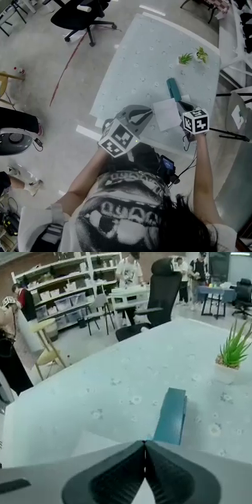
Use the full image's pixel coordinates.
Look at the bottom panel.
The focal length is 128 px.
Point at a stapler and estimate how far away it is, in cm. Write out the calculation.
Position in the image: (170, 415)
Opposite edges: (159, 413), (184, 417)
Size in the image = √((184 - 159)² + (417 - 413)²) = 25 px
Real size ≈ 3.4 cm
Distance from the camera = focal length × real size / size in the image = 128 × 3.4 / 25 = 17.4 cm
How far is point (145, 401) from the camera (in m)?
0.247
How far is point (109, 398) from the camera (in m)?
0.263
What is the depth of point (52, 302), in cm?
288.9
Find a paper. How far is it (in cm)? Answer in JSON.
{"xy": [87, 442], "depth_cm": 19.2}
